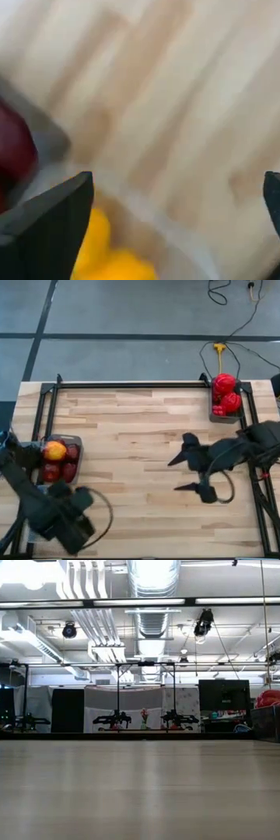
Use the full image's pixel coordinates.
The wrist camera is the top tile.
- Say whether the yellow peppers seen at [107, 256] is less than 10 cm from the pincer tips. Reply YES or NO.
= NO
